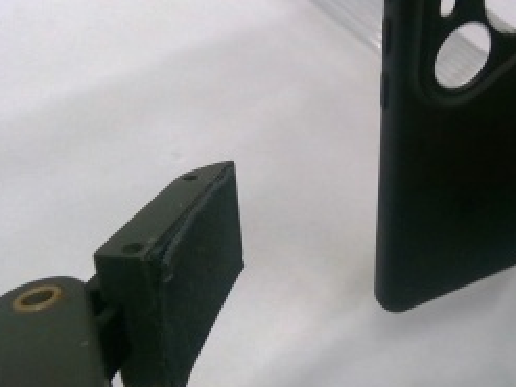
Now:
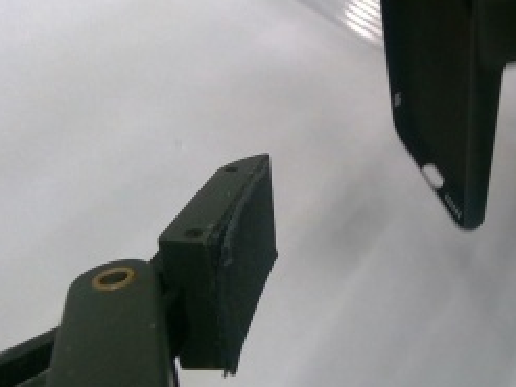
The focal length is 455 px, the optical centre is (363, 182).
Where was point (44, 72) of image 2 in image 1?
[45, 59]
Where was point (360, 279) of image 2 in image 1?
[358, 334]
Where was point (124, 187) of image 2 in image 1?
[106, 195]
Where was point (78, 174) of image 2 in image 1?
[57, 175]
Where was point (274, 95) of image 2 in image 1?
[291, 113]
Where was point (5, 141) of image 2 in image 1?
out of view
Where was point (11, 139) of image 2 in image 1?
out of view
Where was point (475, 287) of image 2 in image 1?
[489, 359]
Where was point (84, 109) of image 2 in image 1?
[80, 104]
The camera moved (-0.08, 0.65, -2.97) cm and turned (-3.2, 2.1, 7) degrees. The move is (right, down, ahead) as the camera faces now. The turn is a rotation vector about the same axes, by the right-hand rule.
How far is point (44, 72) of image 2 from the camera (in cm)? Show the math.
Same point in image 1: (45, 59)
Lens distortion: small
Without the rotation = (45, 59) rotated by (3.2, -2.1, -7) degrees = (0, 70)
Parallax in x = 0 − 44 = -44 px
Pixels from centre = 0 − 363 = -363 px
Depth = (focal length × move right − pixels from centre × move ahead) / parallax = (455 × (-0.08) − (-363) × (-2.97)) / (-44) = (-36.4 − 1078.11) / (-44) = -1114.51 / (-44) = 25.3 cm
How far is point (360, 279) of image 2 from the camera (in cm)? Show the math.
Same point in image 1: (358, 334)
Lens distortion: small
Without the rotation = (358, 334) rotated by (3.2, -2.1, -7) degrees = (358, 307)
Parallax in y = 307 − 279 = 28 px
Pixels from centre = 307 − 182 = 125 px
Depth = (focal length × move down − pixels from centre × move ahead) / parallax = (455 × 0.65 − 125 × (-2.97)) / 28 = (295.75 − (-371.25)) / 28 = 667 / 28 = 23.8 cm
